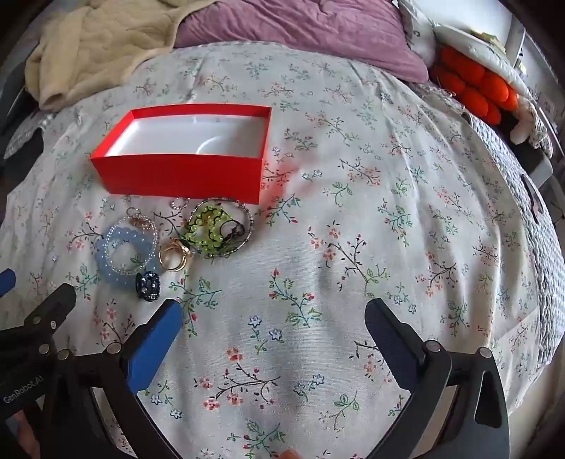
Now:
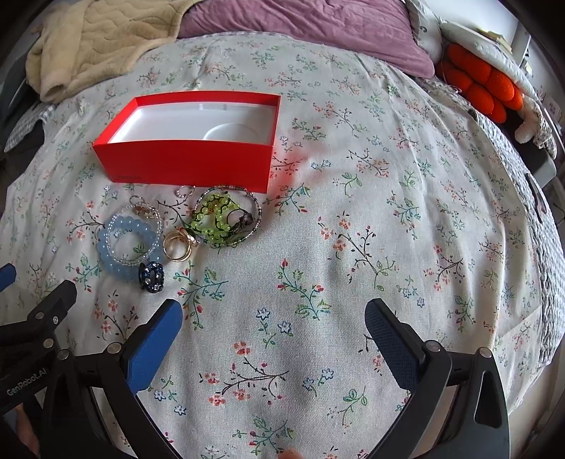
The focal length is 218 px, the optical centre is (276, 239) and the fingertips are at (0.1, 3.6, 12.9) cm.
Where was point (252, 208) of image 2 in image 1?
[245, 219]
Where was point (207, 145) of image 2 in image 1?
[200, 158]
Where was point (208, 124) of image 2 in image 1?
[201, 136]
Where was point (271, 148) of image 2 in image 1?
[261, 161]
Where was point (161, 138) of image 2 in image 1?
[156, 152]
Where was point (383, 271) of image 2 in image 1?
[374, 279]
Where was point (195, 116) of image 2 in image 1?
[189, 129]
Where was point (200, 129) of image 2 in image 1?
[193, 141]
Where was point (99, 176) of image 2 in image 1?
[97, 188]
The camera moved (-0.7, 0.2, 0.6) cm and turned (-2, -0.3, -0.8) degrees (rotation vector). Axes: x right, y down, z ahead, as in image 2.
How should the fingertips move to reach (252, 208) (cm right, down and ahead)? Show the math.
Same point in image 1: (245, 219)
Lens distortion: small
With the camera's turn undone = (245, 219) rotated by (2, 0.3, 0.8) degrees = (246, 211)
Parallax in x = 246 - 252 = -6 px, too small to triangulate
Estimated depth ≈ 20.3 cm
Right of the camera = (x - centre x) * depth / focal length = (252 - 276) * 20.3 / 218 = -2.2 cm
Down from the camera = (y - centre y) * depth / focal length = (208 - 239) * 20.3 / 218 = -2.9 cm
From the fingertips = (right, down, depth) - fingertips = (-2.2, -2.9, 20.3) - (0.1, 3.6, 12.9) = (-2.3, -6.5, 7.4) cm
Between the fingers? no
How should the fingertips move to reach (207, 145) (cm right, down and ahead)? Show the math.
Same point in image 1: (200, 158)
Lens distortion: too large to triangulate
Estimated depth ≈ 16.0 cm
Right of the camera ≈ -5.7 cm
Down from the camera ≈ -7.7 cm
From the fingertips = (right, down, depth) - fingertips = (-5.7, -7.7, 16.0) - (0.1, 3.6, 12.9) = (-5.8, -11.3, 3.1) cm
Between the fingers? no
